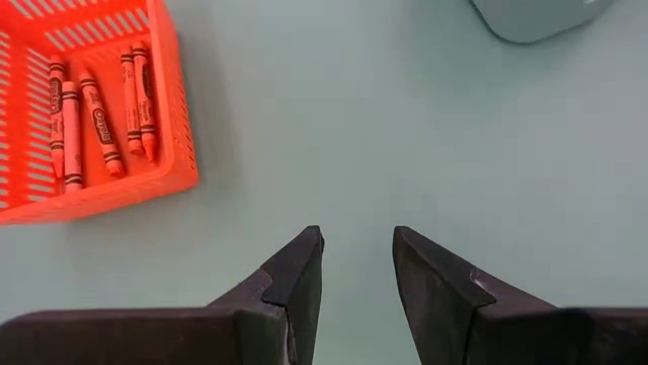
### Would the orange crayon located at (143, 66) remain out ahead of the end effector after it moves 6 cm forward?
yep

### Which way to the orange tray located at (79, 29) from the tool tip, left or right?
The lateral correction needed for the orange tray located at (79, 29) is to the left.

### I need to line up with the orange crayon located at (143, 66). How far sideways? No need to be exact.
The side-to-side move that centers the gripper on the orange crayon located at (143, 66) is 14 cm to the left.

### How far is the orange tray located at (79, 29) beyond where the jaws currently end, along the gripper axis? No need to be exact.
Along the tool axis, the orange tray located at (79, 29) sits beyond the tool tip by 16 cm.

